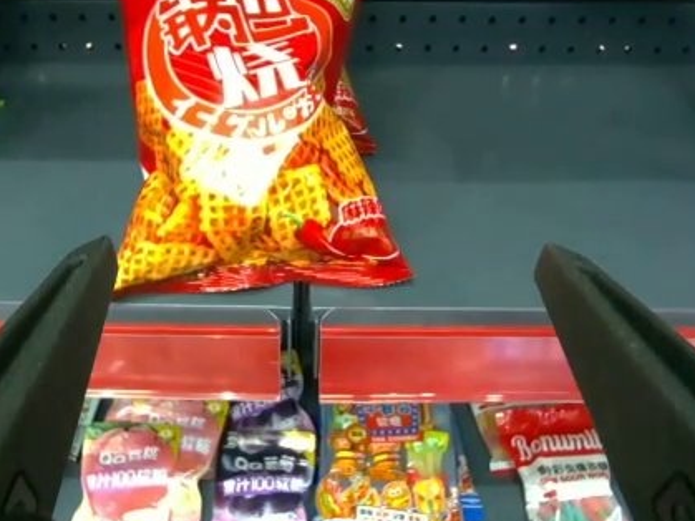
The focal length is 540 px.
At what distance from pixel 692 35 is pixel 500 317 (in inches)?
15.69

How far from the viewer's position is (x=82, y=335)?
0.318 ft

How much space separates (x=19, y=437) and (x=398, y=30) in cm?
43.7

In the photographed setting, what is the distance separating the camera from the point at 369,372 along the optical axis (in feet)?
0.723

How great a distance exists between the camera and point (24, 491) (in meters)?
0.071

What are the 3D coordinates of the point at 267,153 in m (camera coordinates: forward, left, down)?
(0.204, 0.030, -0.040)

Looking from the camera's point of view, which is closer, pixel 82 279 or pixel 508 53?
pixel 82 279

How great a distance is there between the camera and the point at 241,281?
0.213 meters

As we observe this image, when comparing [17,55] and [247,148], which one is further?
[17,55]

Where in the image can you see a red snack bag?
(249, 141)

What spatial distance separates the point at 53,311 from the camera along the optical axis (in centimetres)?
9.0

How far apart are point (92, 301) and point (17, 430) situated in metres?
0.036

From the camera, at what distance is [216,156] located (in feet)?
0.662

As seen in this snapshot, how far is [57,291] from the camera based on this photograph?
9.6 cm

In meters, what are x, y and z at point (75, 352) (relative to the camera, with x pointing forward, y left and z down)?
(0.094, 0.050, 0.017)

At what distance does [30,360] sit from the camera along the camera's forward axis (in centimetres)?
7.9

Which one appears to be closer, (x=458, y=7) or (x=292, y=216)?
(x=292, y=216)

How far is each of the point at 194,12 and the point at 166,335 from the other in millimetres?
129
